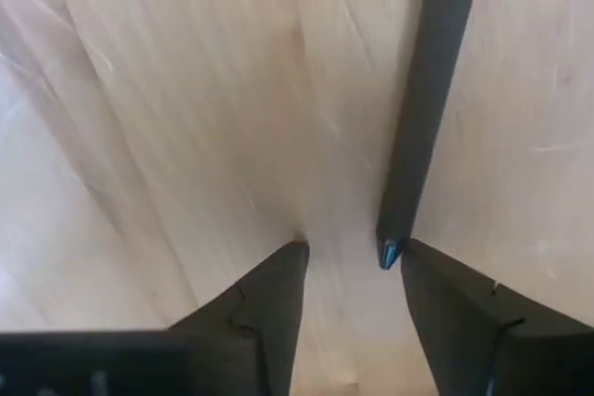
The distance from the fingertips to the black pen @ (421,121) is 4.7 cm.
